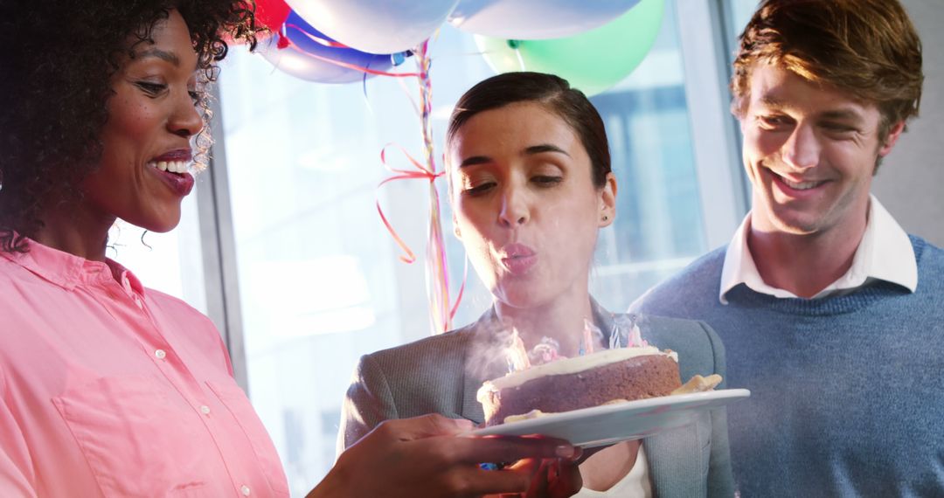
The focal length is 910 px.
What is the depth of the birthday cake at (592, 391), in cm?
147.7
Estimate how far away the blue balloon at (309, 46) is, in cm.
256.1
